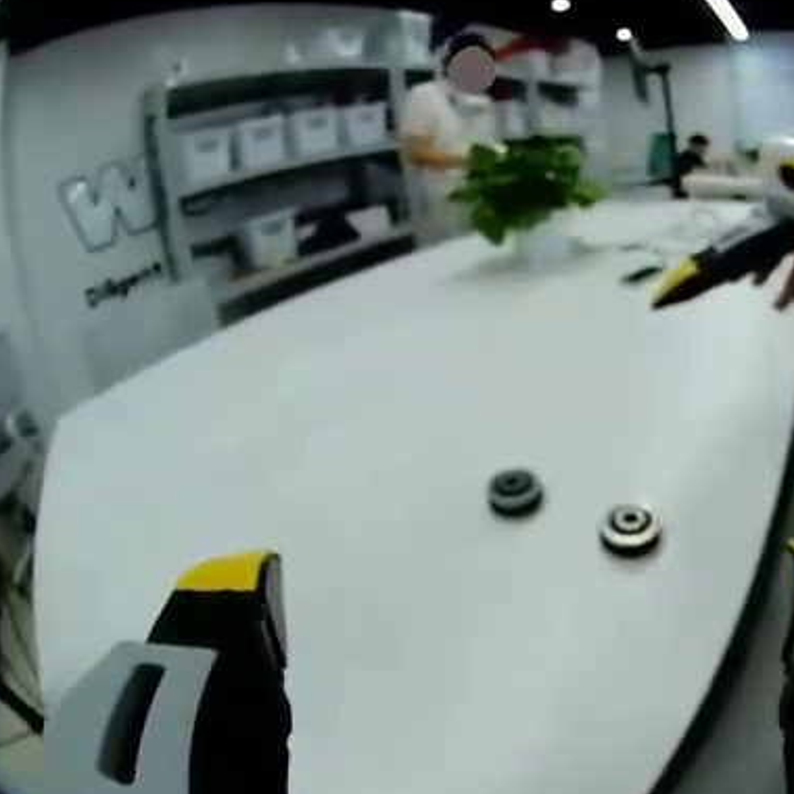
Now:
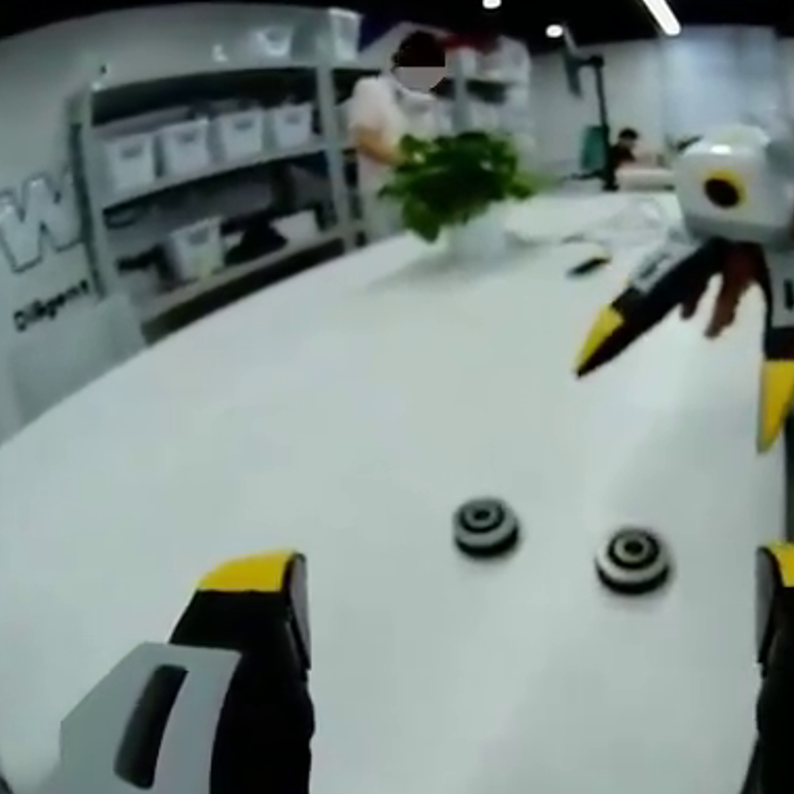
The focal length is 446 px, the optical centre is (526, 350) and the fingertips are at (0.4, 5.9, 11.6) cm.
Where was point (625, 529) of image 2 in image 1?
[628, 502]
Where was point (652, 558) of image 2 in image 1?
[646, 526]
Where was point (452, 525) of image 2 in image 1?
[486, 491]
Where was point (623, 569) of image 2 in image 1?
[622, 535]
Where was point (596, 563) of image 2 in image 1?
[599, 529]
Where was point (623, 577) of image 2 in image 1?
[621, 542]
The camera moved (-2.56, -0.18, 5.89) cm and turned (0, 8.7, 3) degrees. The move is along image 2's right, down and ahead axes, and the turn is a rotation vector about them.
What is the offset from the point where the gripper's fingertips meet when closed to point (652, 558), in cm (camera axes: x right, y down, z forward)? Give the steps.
Match in image 1: (646, 526)
Lens distortion: noticeable, but triangulation still works here
Without the rotation = (646, 526) rotated by (0, -8.7, -3) degrees = (584, 516)
Parallax in x = 584 - 652 = -68 px
Pixels from centre = 584 - 526 = 58 px
Depth = (focal length * move right - pixels from centre * move ahead) / parallax = (446 * (-2.56) - 58 * 5.89) / (-68) = (-1141.76 - 341.62) / (-68) = -1483.38 / (-68) = 21.8 cm
Right of the camera: about 6.9 cm
Down from the camera: about 11.4 cm
From the fingertips = (right, down, depth) - fingertips = (6.9, 11.4, 21.8) - (0.4, 5.9, 11.6) = (6.5, 5.5, 10.2) cm
Between the fingers? no
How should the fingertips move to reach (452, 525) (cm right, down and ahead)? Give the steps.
Match in image 1: (486, 491)
Lens distortion: too large to triangulate
Depth by eye: about 26.5 cm
Right of the camera: about -4.7 cm
Down from the camera: about 11.2 cm
From the fingertips = (right, down, depth) - fingertips = (-4.7, 11.2, 26.5) - (0.4, 5.9, 11.6) = (-5.1, 5.3, 14.9) cm
Between the fingers? no
